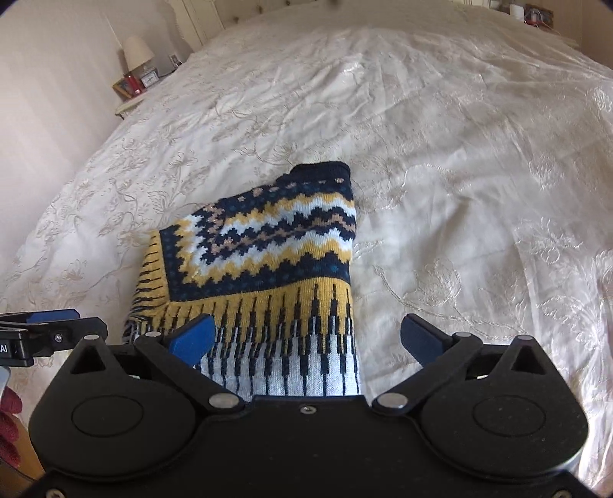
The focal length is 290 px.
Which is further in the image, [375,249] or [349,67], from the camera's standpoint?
[349,67]

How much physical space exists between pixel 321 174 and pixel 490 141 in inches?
8.66

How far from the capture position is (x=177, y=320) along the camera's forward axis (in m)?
0.208

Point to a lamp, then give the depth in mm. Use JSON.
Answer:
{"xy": [136, 52], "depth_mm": 1181}

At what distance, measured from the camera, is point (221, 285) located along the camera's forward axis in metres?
0.222

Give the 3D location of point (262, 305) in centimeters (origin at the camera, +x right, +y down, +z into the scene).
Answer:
(-3.5, 3.7, 20.0)

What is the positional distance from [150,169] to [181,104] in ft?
1.017

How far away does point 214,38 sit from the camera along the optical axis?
108.3 centimetres

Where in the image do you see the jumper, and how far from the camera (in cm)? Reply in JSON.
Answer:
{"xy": [267, 245], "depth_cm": 23.5}

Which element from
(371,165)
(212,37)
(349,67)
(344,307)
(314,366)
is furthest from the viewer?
(212,37)

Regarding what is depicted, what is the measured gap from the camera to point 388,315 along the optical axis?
20.7 centimetres

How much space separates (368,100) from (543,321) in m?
0.396

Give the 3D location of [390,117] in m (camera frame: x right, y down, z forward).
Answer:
(0.113, -0.193, 0.363)

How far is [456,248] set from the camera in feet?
0.741

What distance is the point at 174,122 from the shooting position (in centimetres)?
56.4

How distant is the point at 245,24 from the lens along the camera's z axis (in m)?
1.079

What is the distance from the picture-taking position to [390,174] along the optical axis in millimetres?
297

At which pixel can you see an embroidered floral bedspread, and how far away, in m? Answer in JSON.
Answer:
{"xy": [459, 153], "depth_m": 0.291}

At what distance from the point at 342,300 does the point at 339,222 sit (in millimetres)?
72

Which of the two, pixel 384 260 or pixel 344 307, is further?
pixel 384 260
